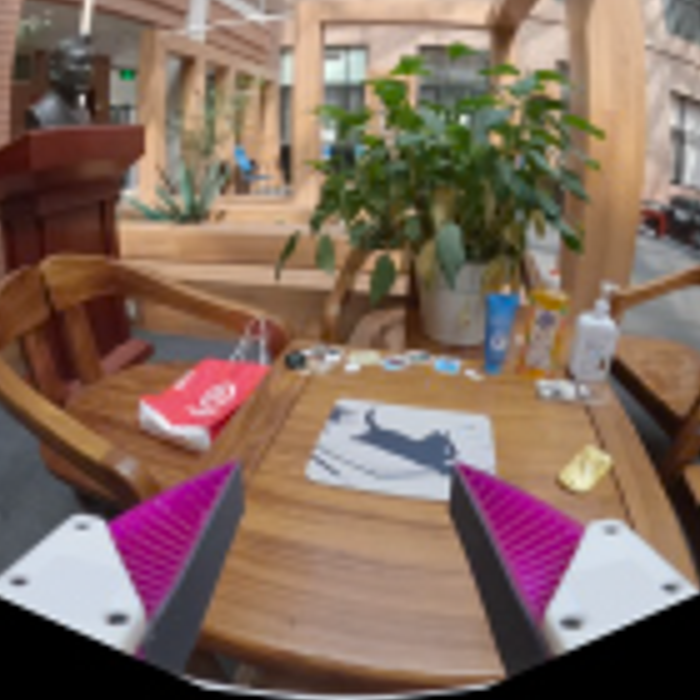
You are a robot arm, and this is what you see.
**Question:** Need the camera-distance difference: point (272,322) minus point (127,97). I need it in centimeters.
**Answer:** -484cm.

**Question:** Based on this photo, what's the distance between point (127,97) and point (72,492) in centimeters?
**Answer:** 736cm.

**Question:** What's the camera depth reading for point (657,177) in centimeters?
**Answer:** 629cm.

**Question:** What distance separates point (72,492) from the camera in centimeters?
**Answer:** 119cm.

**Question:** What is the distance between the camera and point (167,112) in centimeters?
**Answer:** 521cm.

